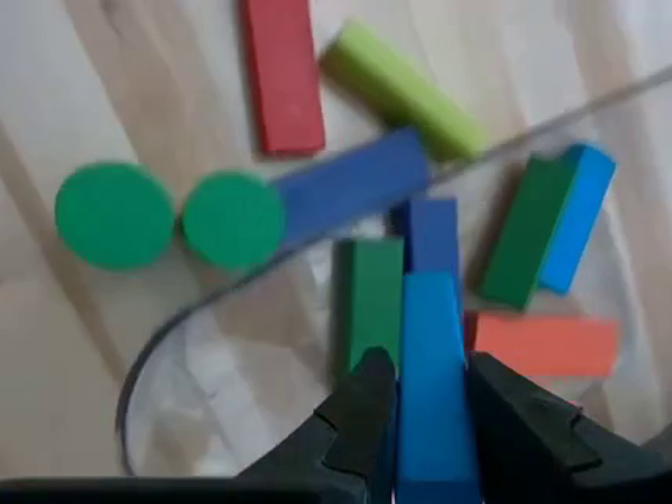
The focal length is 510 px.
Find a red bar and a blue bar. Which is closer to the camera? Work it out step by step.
Red bar: at (281, 71), depth ≈ 19.4 cm
Blue bar: at (433, 338), depth ≈ 11.8 cm
Compare the depths: 11.8 < 19.4
Answer: blue bar
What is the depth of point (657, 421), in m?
0.32
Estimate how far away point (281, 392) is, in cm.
22.1
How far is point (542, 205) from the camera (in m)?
0.24
